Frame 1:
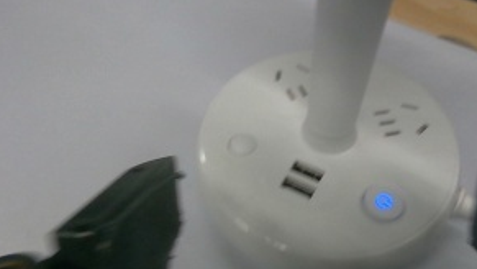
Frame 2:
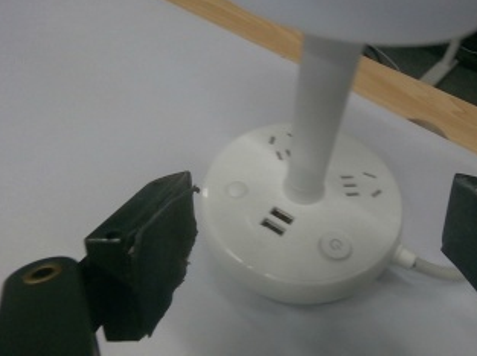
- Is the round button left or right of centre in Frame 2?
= right
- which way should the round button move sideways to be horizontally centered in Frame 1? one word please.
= left
